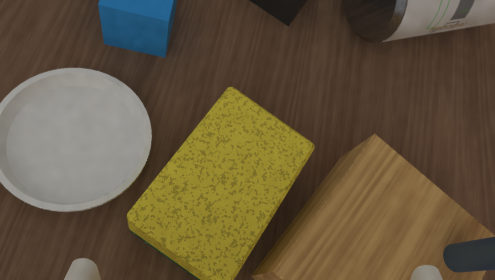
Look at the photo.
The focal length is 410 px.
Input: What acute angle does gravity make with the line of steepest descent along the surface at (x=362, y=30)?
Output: About 0 deg.
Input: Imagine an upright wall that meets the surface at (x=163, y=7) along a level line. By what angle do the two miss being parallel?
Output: About 90 deg.
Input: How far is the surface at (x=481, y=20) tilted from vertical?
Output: About 2 deg.
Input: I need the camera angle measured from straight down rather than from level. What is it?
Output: About 25 deg.
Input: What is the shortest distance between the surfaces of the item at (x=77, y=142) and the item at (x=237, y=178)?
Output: About 0.011 m.
